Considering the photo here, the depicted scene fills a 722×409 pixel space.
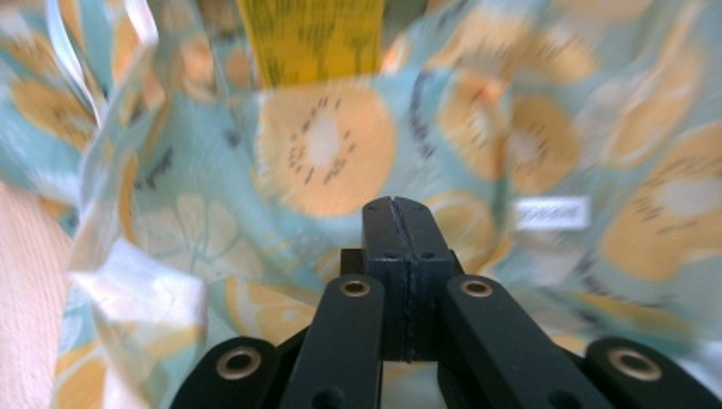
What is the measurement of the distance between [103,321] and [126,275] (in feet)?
0.06

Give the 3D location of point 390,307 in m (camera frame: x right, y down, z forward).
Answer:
(0.007, 0.023, 0.081)

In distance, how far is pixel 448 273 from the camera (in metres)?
0.08

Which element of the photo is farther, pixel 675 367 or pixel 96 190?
pixel 96 190

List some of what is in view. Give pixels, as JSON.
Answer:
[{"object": "small white label", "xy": [550, 212]}]

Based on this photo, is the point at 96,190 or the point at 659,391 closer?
the point at 659,391

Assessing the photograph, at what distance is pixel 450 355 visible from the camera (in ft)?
0.23

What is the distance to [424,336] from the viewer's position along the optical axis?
81 mm

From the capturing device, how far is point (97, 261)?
0.415 ft

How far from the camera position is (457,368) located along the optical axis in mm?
67

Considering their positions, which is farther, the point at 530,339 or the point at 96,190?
the point at 96,190

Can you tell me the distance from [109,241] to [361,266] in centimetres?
10.1

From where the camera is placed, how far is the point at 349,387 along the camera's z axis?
1.87 inches

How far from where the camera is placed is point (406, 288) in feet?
0.27

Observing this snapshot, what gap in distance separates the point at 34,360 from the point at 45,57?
140 millimetres

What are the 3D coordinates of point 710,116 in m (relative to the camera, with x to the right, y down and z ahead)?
(0.163, -0.041, 0.171)

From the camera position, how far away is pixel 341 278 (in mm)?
76
